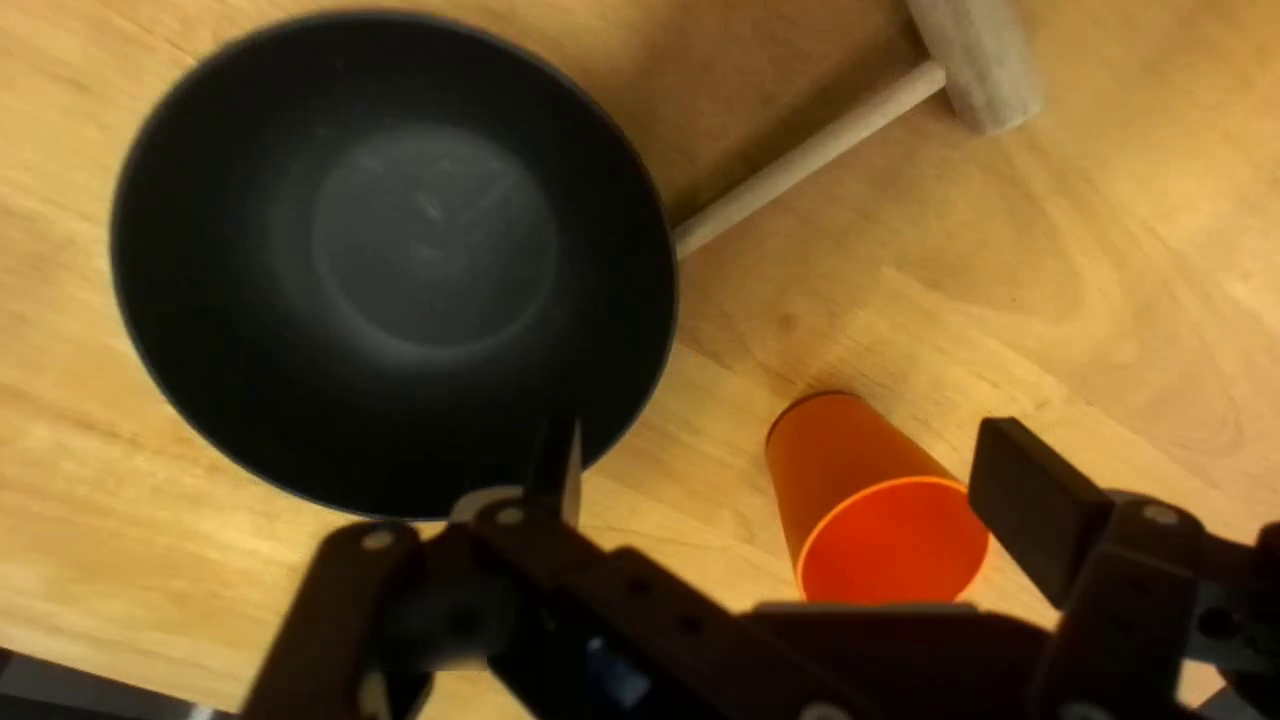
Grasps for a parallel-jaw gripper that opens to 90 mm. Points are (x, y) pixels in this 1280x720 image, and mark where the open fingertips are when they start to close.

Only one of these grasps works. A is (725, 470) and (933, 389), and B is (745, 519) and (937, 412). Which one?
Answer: B

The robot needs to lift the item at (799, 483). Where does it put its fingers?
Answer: [[746, 515], [933, 413]]

